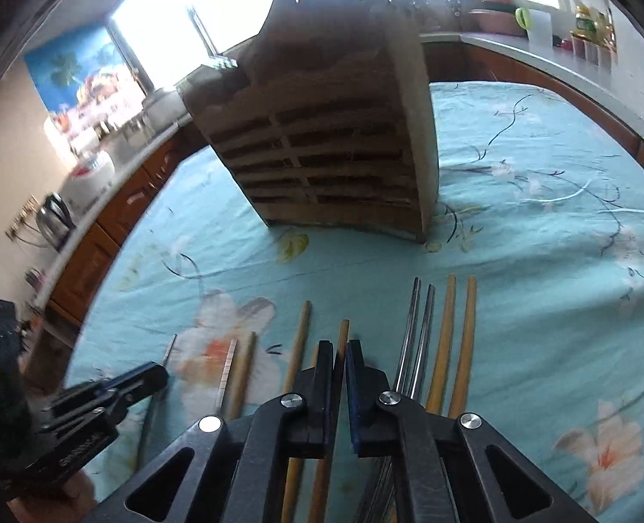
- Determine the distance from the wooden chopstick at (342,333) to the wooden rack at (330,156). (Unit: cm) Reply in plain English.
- roughly 9.8 centimetres
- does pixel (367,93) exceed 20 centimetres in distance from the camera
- no
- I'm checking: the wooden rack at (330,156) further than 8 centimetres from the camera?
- yes
